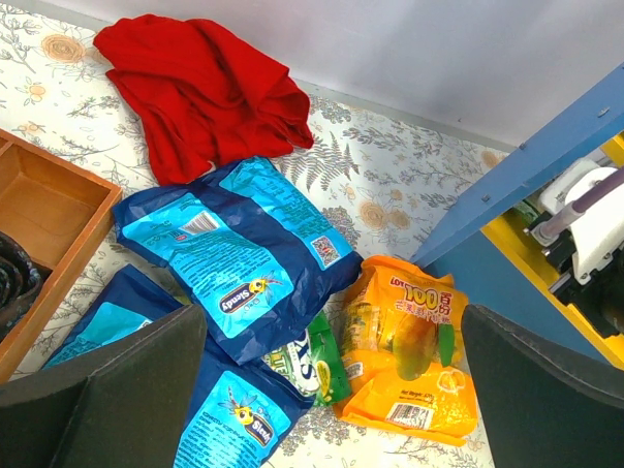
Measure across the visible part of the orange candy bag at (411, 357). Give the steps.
Real span ≈ 16.9 cm
Edges: (403, 433), (421, 270)
Apparent span = √((421 − 403)² + (433 − 270)²) = 164 px
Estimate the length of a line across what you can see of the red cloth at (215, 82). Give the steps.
Real span ≈ 16.0 cm
Edges: (131, 107), (281, 64)
Apparent span = √((281 − 131)² + (107 − 64)²) = 156 px
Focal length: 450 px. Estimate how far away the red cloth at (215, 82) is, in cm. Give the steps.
Depth = focal length × real span ÷ apparent span = 450 × 16.0 ÷ 156 = 46.2 cm
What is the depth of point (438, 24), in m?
0.566
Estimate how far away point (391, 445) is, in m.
0.438
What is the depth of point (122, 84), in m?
0.455
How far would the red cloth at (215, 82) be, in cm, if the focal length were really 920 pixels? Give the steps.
Depth = focal length × real span ÷ apparent span = 920 × 16.0 ÷ 156 = 94.4 cm
